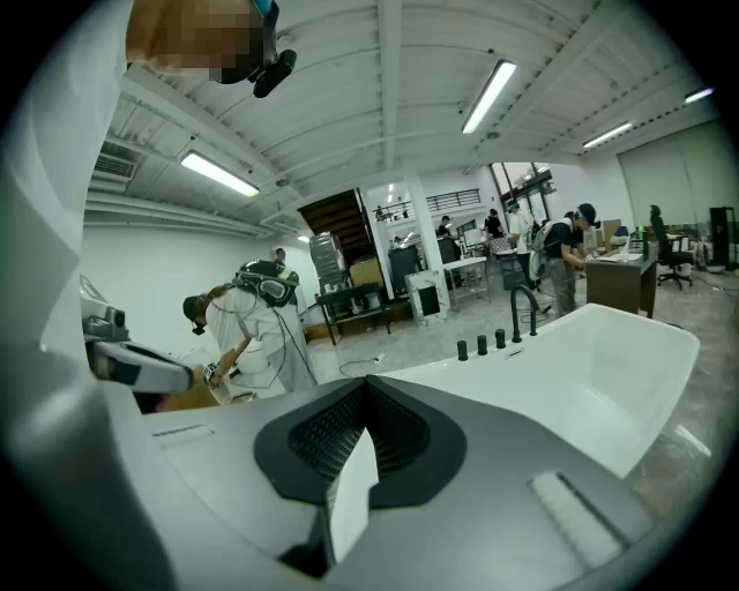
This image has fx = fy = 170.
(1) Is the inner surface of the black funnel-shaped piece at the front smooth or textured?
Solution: Textured
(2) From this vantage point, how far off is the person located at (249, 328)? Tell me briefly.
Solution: Somewhere near 3.1ft.
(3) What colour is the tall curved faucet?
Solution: Black
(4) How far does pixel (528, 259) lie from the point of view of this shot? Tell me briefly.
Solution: About 7.2ft.
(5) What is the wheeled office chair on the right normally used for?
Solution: It is normally used for sitting on while working at a desk.
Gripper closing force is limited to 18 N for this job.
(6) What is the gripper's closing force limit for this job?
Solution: 18 N
